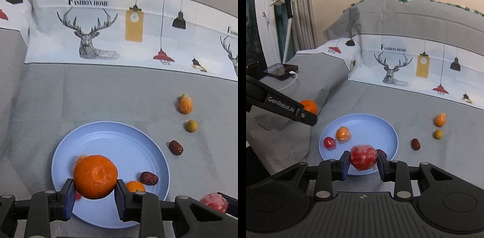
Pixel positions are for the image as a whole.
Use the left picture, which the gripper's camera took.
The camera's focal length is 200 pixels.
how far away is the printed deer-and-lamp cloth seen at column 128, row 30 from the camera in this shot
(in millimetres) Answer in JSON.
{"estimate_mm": 614}
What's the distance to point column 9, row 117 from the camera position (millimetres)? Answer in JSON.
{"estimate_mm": 285}
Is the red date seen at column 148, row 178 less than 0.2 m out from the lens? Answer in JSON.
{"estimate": false}
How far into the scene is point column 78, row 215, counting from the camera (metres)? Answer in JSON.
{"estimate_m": 0.254}
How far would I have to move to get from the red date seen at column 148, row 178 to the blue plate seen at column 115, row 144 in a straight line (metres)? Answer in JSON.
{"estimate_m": 0.091}
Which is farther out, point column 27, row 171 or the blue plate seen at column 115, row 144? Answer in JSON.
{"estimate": "blue plate seen at column 115, row 144"}
